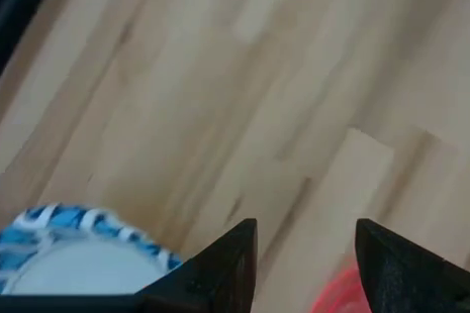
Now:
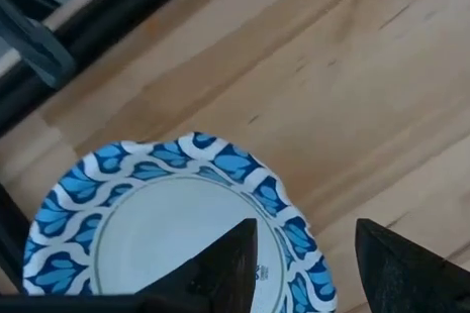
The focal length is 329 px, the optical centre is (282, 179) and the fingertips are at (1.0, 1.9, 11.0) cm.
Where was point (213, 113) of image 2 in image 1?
[56, 188]
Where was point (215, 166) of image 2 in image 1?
[53, 227]
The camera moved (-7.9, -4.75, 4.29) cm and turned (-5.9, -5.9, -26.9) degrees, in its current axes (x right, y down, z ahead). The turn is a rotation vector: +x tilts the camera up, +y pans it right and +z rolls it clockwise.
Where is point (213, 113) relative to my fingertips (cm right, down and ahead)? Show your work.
Match in image 1: (56, 188)
Lens distortion: small
With the camera's turn undone = (56, 188) rotated by (5.9, 5.9, 26.9) degrees = (125, 64)
Shift in x = 125 - 213 = -88 px
Pixels from centre = 125 - 282 = -157 px
Depth = (focal length * move right - pixels from centre * move ahead) / shift = (329 * (-7.9) - (-157) * 4.29) / (-88) = (-2599.1 - (-673.53)) / (-88) = -1925.57 / (-88) = 21.9 cm
Right of the camera = (x - centre x) * depth / focal length = (213 - 282) * 21.9 / 329 = -4.6 cm
Down from the camera = (y - centre y) * depth / focal length = (113 - 179) * 21.9 / 329 = -4.4 cm
From the fingertips = (right, down, depth) - fingertips = (-4.6, -4.4, 21.9) - (1.0, 1.9, 11.0) = (-5.6, -6.3, 10.9) cm
Between the fingers? no
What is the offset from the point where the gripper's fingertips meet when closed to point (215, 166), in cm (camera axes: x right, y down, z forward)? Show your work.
Match in image 1: (53, 227)
Lens distortion: small
With the camera's turn undone = (53, 227) rotated by (5.9, 5.9, 26.9) degrees = (108, 97)
Shift in x = 108 - 215 = -107 px
Pixels from centre = 108 - 282 = -174 px
Depth = (focal length * move right - pixels from centre * move ahead) / shift = (329 * (-7.9) - (-174) * 4.29) / (-107) = (-2599.1 - (-746.46)) / (-107) = -1852.64 / (-107) = 17.3 cm
Right of the camera = (x - centre x) * depth / focal length = (215 - 282) * 17.3 / 329 = -3.5 cm
Down from the camera = (y - centre y) * depth / focal length = (166 - 179) * 17.3 / 329 = -0.7 cm
From the fingertips = (right, down, depth) - fingertips = (-3.5, -0.7, 17.3) - (1.0, 1.9, 11.0) = (-4.5, -2.6, 6.3) cm
Between the fingers? no
